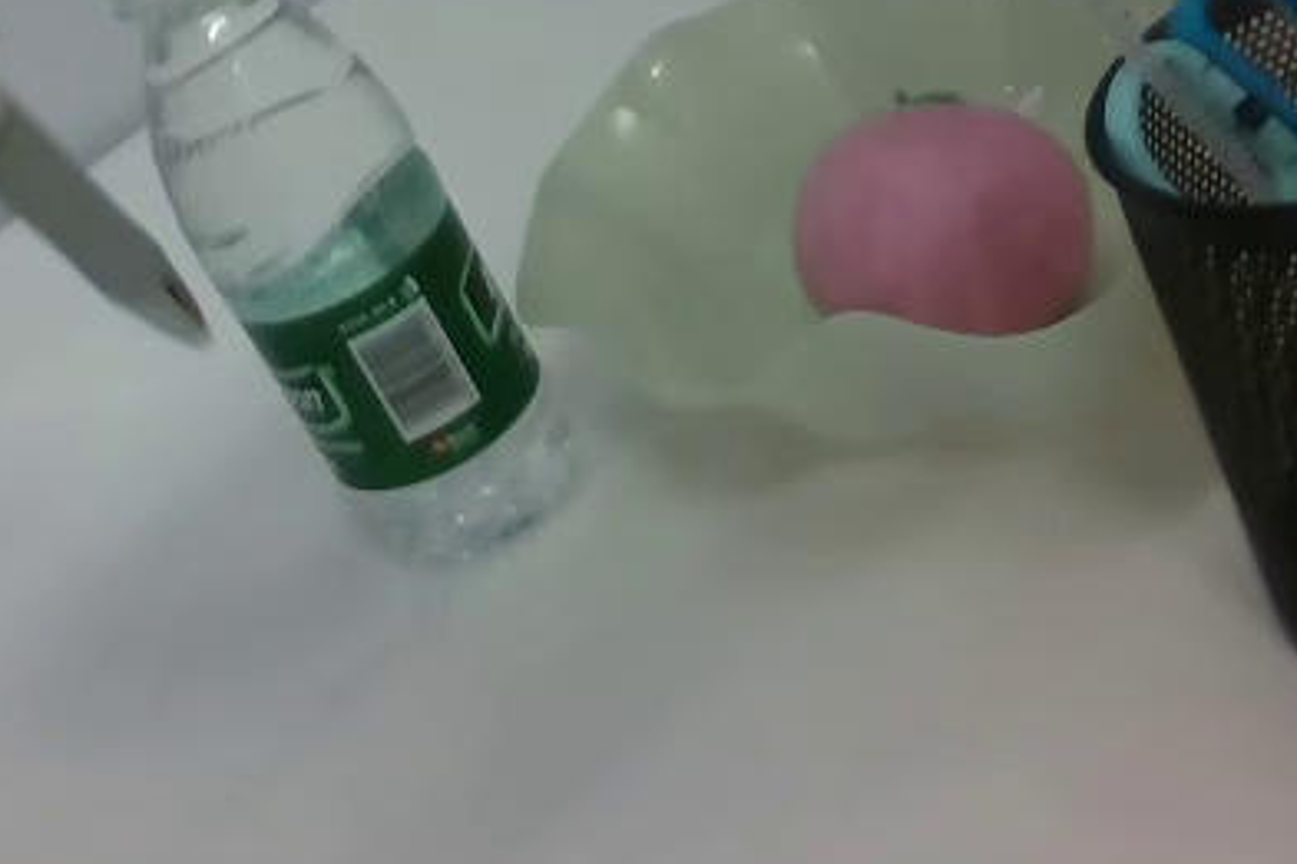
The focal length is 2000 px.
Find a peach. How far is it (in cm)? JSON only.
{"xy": [938, 223], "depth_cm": 43.2}
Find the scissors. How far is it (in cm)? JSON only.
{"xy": [1285, 57], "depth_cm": 33.7}
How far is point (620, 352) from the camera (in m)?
0.450
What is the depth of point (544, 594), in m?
0.468
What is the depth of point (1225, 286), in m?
0.299
